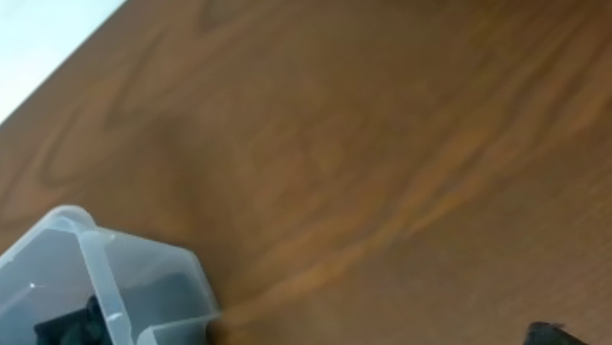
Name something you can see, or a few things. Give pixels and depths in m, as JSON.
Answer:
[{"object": "container", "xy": [147, 318], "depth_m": 0.353}]

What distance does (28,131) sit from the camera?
58.4cm

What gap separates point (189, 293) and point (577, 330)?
0.859 feet

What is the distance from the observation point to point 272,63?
0.457 meters

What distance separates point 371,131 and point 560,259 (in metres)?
0.146

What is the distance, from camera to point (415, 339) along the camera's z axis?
37.4cm

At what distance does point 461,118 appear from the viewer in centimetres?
38.5

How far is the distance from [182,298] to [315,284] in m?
0.102

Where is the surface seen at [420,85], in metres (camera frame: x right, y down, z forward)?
(0.080, -0.062, 0.400)

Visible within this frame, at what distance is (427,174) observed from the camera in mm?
388

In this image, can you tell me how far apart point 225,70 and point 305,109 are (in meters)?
0.090

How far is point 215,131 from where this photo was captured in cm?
47.2

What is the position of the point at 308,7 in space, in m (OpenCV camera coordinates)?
(0.001, -0.135, 0.451)

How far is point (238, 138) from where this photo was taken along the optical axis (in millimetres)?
461

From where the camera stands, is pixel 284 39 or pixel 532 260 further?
pixel 284 39

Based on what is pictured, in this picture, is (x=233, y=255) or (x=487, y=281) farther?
(x=233, y=255)

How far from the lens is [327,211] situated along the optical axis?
1.363 ft

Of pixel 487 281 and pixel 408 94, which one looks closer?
pixel 487 281
